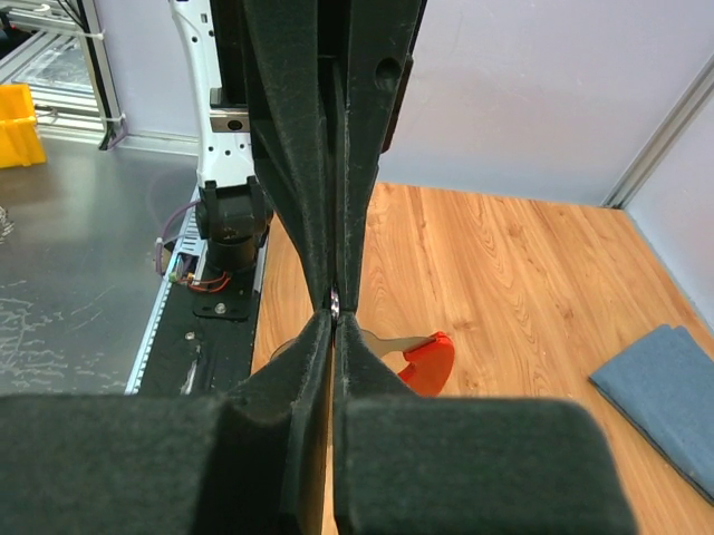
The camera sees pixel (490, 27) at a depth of 27.1 in.
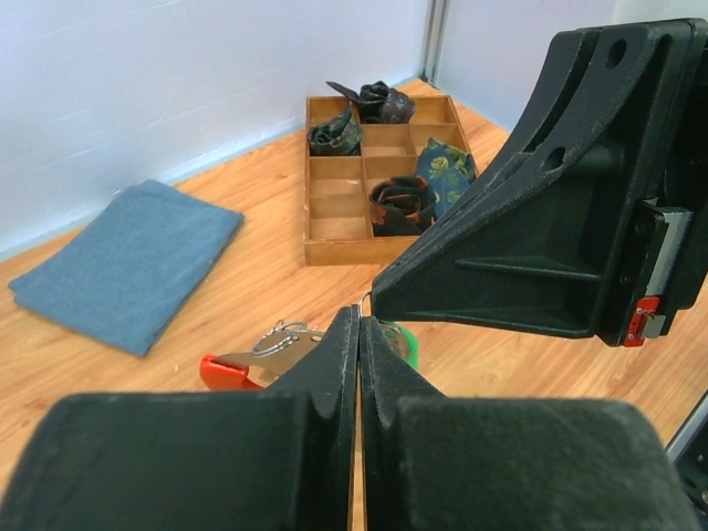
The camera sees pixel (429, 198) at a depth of 23.0 in.
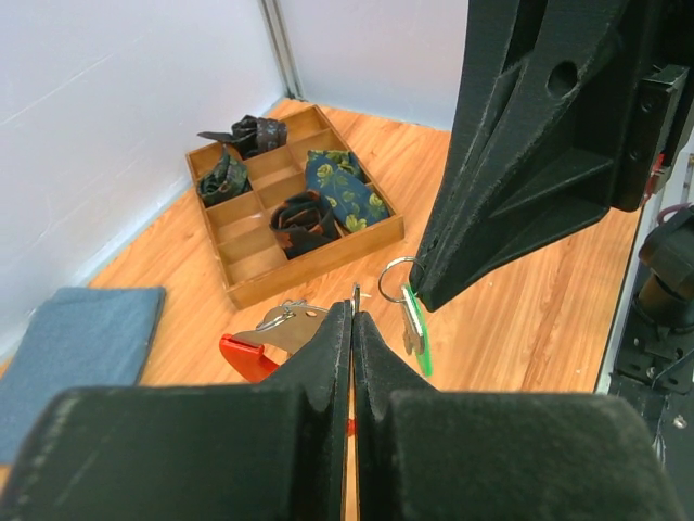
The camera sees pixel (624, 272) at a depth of 21.2 in.
